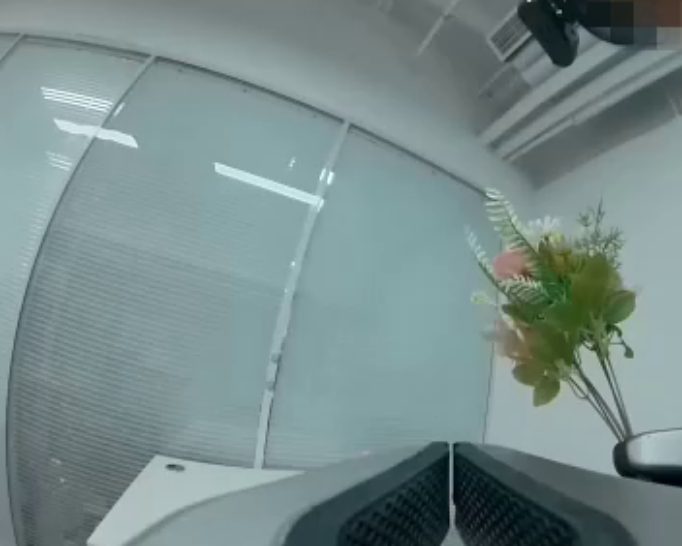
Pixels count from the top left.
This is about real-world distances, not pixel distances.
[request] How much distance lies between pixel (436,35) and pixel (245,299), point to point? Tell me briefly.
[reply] Looks like 204 centimetres.
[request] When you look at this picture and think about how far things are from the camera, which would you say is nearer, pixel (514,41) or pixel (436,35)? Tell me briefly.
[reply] Pixel (514,41) is closest.
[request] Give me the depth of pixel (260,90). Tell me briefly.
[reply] It's roughly 136 centimetres from the lens.
